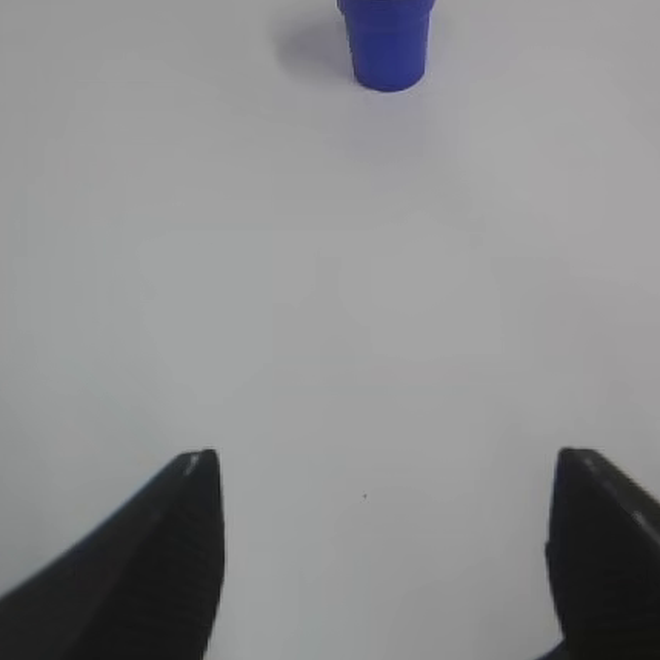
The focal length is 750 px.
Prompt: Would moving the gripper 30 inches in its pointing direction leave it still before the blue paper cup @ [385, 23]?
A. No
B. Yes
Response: A.

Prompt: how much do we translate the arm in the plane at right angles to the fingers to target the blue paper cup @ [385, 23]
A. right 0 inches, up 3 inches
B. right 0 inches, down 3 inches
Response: A.

